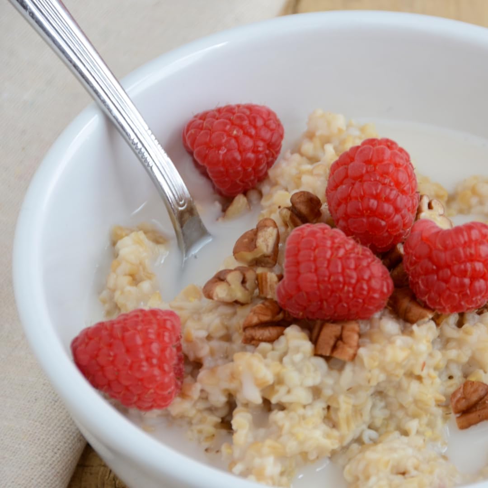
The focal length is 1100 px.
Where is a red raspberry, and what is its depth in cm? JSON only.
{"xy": [330, 276], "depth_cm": 21.8}
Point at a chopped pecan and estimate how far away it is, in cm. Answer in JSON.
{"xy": [232, 285], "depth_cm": 23.2}
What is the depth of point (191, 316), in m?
0.24
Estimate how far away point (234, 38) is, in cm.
27.1
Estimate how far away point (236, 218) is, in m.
0.27
